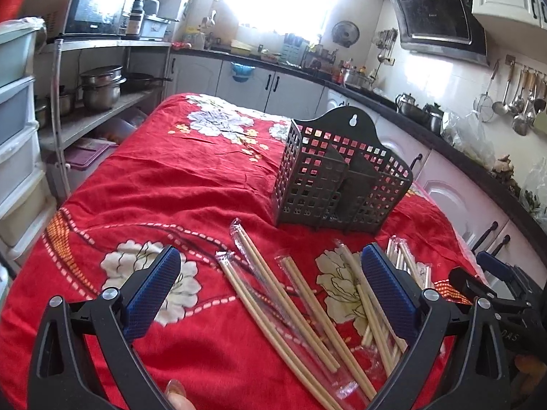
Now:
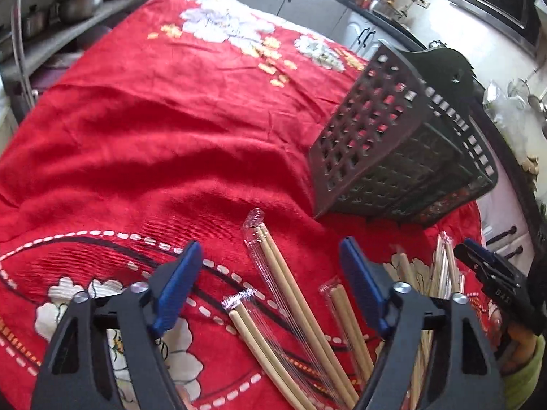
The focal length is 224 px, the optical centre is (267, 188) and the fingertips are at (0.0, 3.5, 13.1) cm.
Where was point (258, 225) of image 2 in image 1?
[237, 225]
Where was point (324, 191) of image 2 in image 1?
[276, 210]
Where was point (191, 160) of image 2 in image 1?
[202, 197]
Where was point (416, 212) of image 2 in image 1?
[352, 219]
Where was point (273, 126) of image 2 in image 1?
[247, 181]
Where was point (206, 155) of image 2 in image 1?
[209, 194]
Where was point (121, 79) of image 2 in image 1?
[158, 157]
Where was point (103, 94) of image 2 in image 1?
[149, 164]
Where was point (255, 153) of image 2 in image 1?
[236, 194]
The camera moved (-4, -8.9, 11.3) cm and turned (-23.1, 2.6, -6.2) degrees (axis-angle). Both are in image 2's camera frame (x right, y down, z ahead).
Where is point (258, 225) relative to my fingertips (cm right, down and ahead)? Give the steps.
Same point in image 1: (237, 225)
Lens distortion: small
With the camera's turn undone = (237, 225) rotated by (23.1, -2.6, 6.2) degrees = (227, 129)
Shift in y = 129 − 225 = -96 px
Pixels from centre = 129 − 188 = -59 px
Depth = (focal length × move down − pixels from centre × move ahead) / shift = (224 × (-8.9) − (-59) × 11.3) / (-96) = (-1993.6 − (-666.7)) / (-96) = -1326.9 / (-96) = 13.8 cm
Right of the camera = (x − centre x) × depth / focal length = (258 − 267) × 13.8 / 224 = -0.6 cm
Down from the camera = (y − centre y) × depth / focal length = (225 − 188) × 13.8 / 224 = 2.3 cm
From the fingertips = (right, down, depth) − fingertips = (-0.6, 2.3, 13.8) − (0.0, 3.5, 13.1) = (-0.6, -1.2, 0.7) cm
Is that point where the fingertips would close? maybe
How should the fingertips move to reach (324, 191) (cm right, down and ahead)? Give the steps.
Same point in image 1: (276, 210)
Lens distortion: small
With the camera's turn undone = (276, 210) rotated by (23.1, -2.6, 6.2) degrees = (268, 118)
Shift in y = 118 − 191 = -73 px
Pixels from centre = 118 − 188 = -70 px
Depth = (focal length × move down − pixels from centre × move ahead) / shift = (224 × (-8.9) − (-70) × 11.3) / (-73) = (-1993.6 − (-791)) / (-73) = -1202.6 / (-73) = 16.5 cm
Right of the camera = (x − centre x) × depth / focal length = (324 − 267) × 16.5 / 224 = 4.2 cm
Down from the camera = (y − centre y) × depth / focal length = (191 − 188) × 16.5 / 224 = 0.2 cm
From the fingertips = (right, down, depth) − fingertips = (4.2, 0.2, 16.5) − (0.0, 3.5, 13.1) = (4.2, -3.3, 3.4) cm
Is that point where the fingertips would close? no
